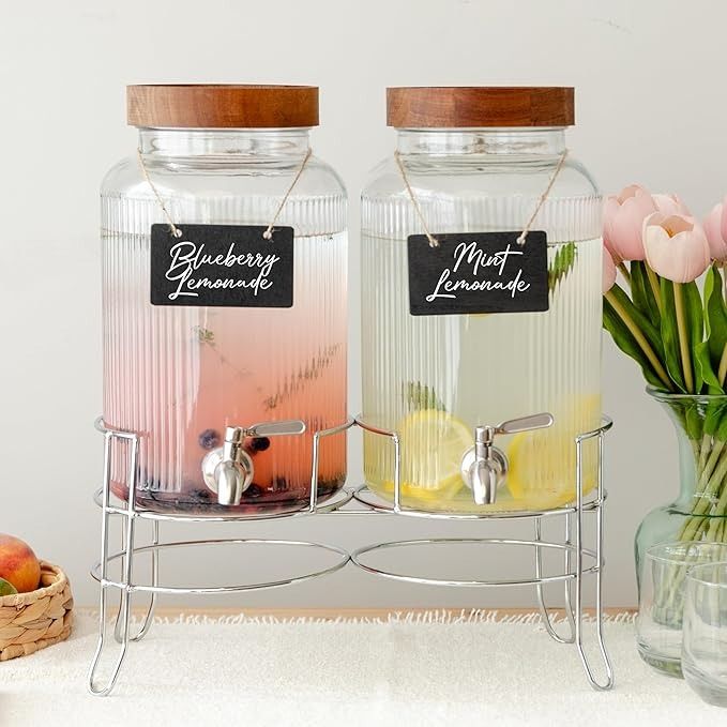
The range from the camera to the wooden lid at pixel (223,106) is 1.33m.
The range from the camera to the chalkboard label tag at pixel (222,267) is 1.33m.
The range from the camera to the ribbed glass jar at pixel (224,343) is 1.35m.
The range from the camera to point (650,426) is 1.64m.
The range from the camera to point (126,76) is 1.60m.
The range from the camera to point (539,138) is 1.37m.
